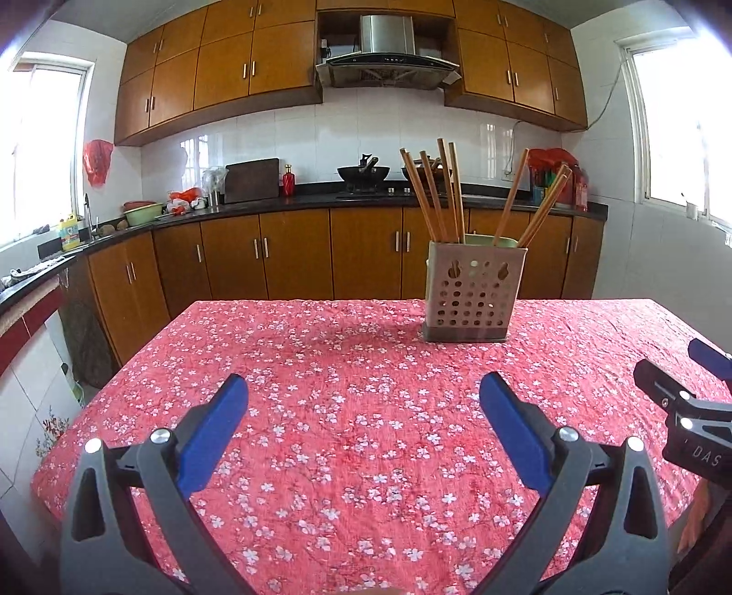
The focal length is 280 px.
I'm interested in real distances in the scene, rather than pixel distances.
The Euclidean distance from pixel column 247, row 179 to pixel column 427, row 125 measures one hundred thirty-four centimetres.
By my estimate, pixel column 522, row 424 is seven centimetres from the camera.
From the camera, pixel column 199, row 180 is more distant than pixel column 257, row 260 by thirty centimetres.
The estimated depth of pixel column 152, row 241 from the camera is one hundred thirty-eight centimetres.
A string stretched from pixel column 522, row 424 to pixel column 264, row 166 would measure two hundred seven centimetres.
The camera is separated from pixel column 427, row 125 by one hundred seventy-two centimetres.
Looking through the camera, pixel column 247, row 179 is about one hundred seventy-five centimetres away.
